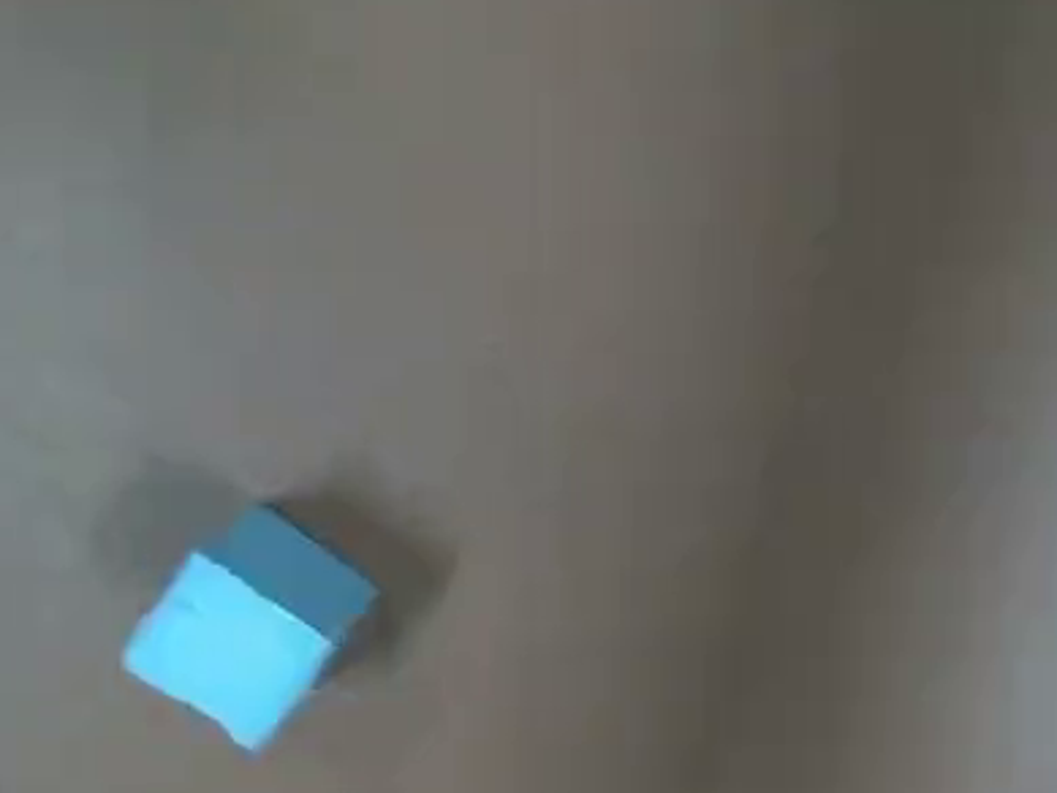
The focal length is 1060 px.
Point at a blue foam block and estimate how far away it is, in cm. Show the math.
Position in the image: (262, 606)
Endpoints: (189, 705), (310, 538)
Apparent span = sqrt((310 - 189)**2 + (705 - 538)**2) = 206 px
Real span ~ 7.9 cm
Distance from the camera = focal length * real span / apparent span = 1060 * 7.9 / 206 = 40.7 cm
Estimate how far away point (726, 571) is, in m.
0.440
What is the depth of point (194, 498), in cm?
42.9
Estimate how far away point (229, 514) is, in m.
0.431
